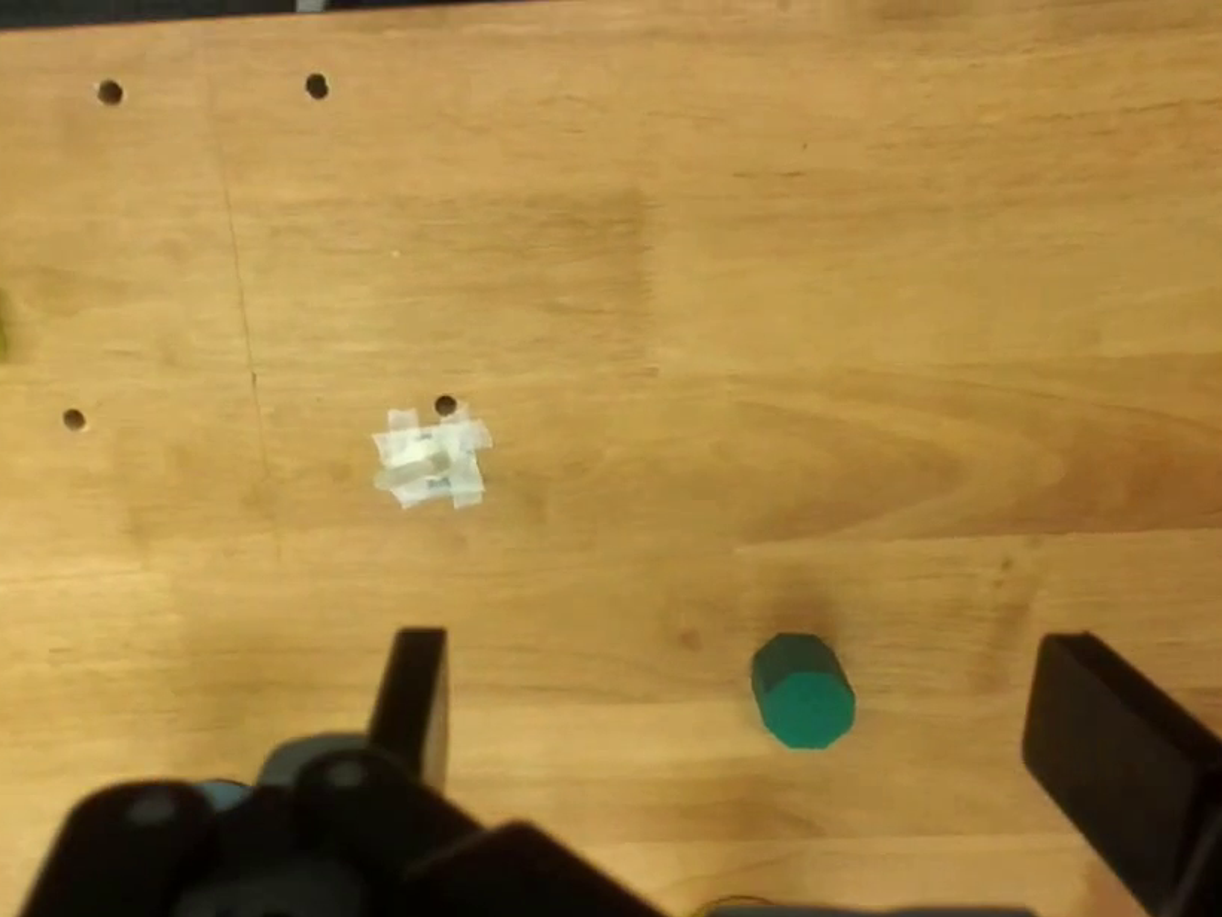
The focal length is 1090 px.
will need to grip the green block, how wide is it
I'd put it at 4.0 centimetres.
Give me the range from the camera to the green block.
Maybe 45.9 centimetres.
